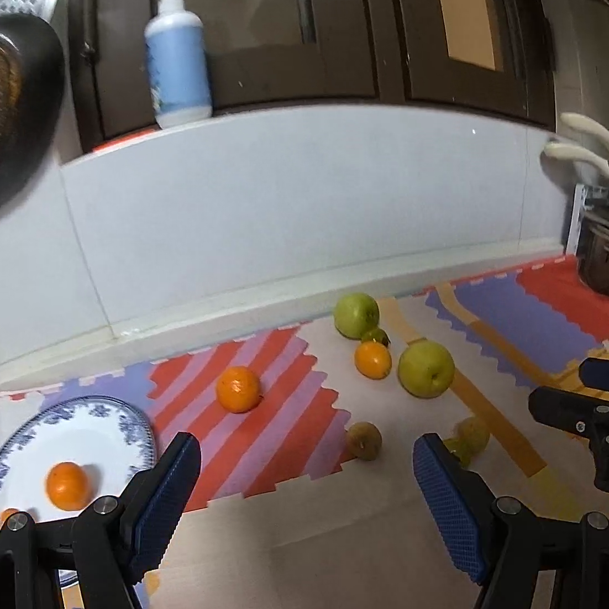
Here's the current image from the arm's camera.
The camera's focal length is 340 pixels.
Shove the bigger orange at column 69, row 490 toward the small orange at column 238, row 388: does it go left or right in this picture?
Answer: right
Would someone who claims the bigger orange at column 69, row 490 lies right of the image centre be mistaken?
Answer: yes
